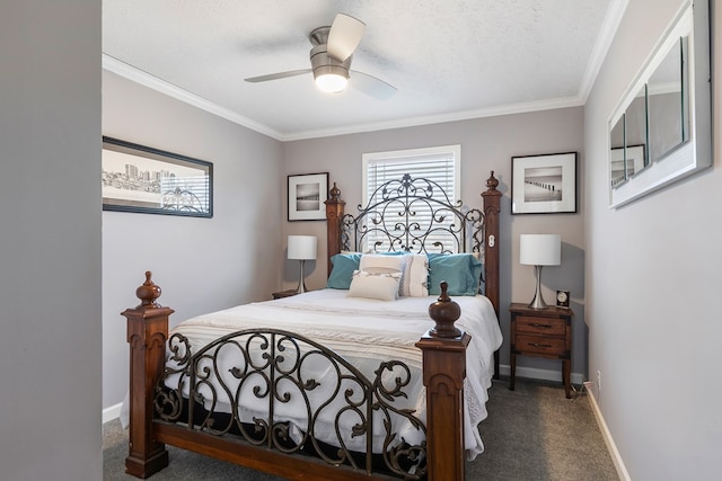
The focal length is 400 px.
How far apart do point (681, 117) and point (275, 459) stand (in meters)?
2.15

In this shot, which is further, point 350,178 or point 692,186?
point 350,178

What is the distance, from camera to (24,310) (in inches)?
24.9

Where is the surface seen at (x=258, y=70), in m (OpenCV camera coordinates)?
(-0.78, -1.31, 3.06)

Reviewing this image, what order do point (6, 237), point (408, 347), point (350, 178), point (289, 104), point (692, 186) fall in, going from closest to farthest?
point (6, 237) < point (692, 186) < point (408, 347) < point (289, 104) < point (350, 178)

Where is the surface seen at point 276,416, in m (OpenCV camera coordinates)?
(-0.42, 0.87, 1.97)

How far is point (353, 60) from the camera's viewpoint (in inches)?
114

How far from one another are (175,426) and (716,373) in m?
2.35

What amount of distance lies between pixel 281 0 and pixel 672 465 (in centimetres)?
271

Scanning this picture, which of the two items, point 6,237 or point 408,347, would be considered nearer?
point 6,237

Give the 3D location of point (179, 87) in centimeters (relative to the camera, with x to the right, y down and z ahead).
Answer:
(-154, -131, 339)

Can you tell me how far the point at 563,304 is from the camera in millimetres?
3527

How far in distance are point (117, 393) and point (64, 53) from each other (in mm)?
3040

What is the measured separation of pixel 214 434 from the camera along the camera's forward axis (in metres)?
2.08

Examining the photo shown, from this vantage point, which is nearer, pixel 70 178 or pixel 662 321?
pixel 70 178

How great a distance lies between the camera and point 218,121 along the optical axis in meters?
3.96

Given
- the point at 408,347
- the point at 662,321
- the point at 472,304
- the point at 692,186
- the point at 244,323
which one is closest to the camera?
the point at 692,186

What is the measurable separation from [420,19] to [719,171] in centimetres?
179

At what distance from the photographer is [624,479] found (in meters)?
2.05

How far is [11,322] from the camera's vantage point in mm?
614

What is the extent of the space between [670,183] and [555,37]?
1632 millimetres

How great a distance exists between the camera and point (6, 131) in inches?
23.9

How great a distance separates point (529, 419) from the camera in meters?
2.88
